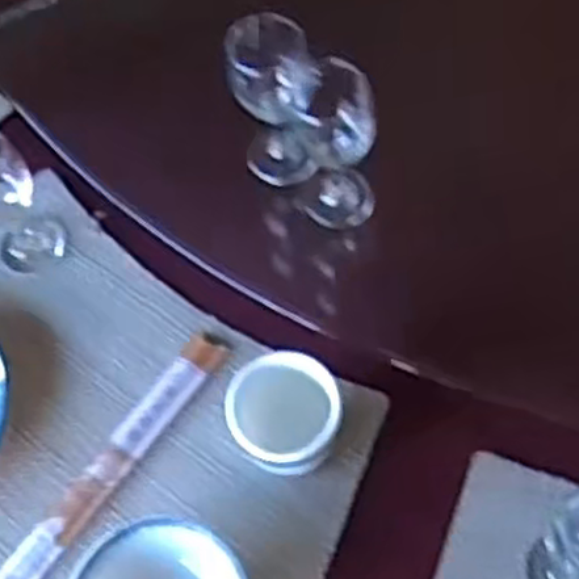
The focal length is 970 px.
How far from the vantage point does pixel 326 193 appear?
28.76 inches

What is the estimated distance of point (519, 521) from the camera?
0.651 metres

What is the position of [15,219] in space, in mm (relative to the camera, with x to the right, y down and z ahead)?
(-222, -57, 780)

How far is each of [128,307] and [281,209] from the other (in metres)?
0.166

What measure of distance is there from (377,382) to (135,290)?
20.3cm

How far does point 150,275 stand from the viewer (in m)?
0.770

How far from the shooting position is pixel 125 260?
77.8 centimetres

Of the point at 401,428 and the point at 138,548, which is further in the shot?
the point at 401,428

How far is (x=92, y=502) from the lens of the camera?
0.682 meters

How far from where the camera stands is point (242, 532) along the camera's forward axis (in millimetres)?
675

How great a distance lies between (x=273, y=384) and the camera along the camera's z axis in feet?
2.239

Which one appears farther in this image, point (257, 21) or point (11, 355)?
point (11, 355)

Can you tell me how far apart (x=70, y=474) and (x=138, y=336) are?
0.114m

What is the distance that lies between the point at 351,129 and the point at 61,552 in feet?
1.148

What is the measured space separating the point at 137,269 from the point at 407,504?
27.9cm

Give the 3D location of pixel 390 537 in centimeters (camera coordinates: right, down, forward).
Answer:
(6.8, 16.6, 66.2)

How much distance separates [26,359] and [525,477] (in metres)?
0.376

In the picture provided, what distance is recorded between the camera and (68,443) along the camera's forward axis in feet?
2.340

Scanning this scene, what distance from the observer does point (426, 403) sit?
2.298ft

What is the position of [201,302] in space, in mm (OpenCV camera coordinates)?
(-69, 10, 762)

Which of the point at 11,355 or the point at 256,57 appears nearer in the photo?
the point at 256,57
